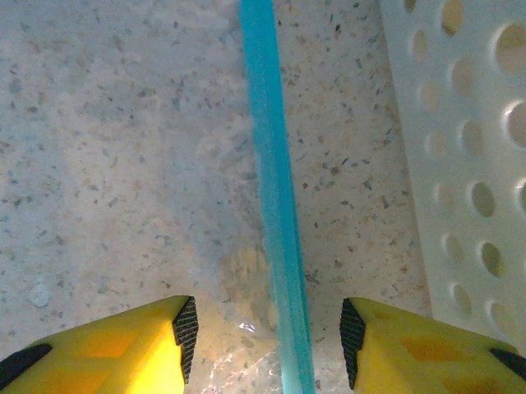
Operator: Assuming camera axes x right, y down, z forward, what's the position vector of the light-blue strip with respect to the gripper fingertips, in mm?
Robot: -2, -82, 17
